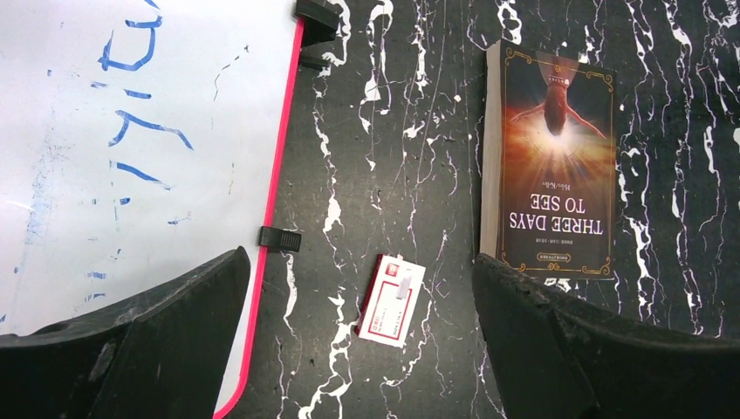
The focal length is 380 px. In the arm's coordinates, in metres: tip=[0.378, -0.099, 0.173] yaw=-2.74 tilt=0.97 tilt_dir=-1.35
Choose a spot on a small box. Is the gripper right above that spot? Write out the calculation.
Small box: at (393, 290)
Where the gripper would land: (307, 249)
Error right in the picture ≈ 0.069 m
Error up in the picture ≈ -0.032 m
Picture right, in the arm's axes = (cos(yaw), sin(yaw)) = (cos(-2.74), sin(-2.74)) = (-0.920, -0.391)
Picture up, in the arm's axes = (-sin(yaw), cos(yaw)) = (0.391, -0.920)
Move = error right × picture right + error up × picture up = 0.069 × (-0.920, -0.391) + (-0.032) × (0.391, -0.920) = (-0.076, 0.002) m
Target = tip + move = (0.378, -0.099) + (-0.076, 0.002) = (0.302, -0.097) m
Length of the move = √((-0.076)² + 0.002²) = 0.076 m
Lined up (within 0.02 m)? 0.076 ≥ 0.02, so no
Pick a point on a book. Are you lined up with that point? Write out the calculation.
Book: at (548, 196)
Where the gripper would land: (307, 249)
Error right in the picture ≈ 0.218 m
Error up in the picture ≈ 0.049 m
Picture right, in the arm's axes = (cos(yaw), sin(yaw)) = (cos(-2.74), sin(-2.74)) = (-0.920, -0.391)
Picture up, in the arm's axes = (-sin(yaw), cos(yaw)) = (0.391, -0.920)
Move = error right × picture right + error up × picture up = 0.218 × (-0.920, -0.391) + 0.049 × (0.391, -0.920) = (-0.181, -0.130) m
Target = tip + move = (0.378, -0.099) + (-0.181, -0.130) = (0.197, -0.229) m
Length of the move = √((-0.181)² + (-0.130)²) = 0.223 m
Lined up (within 0.02 m)? 0.223 ≥ 0.02, so no
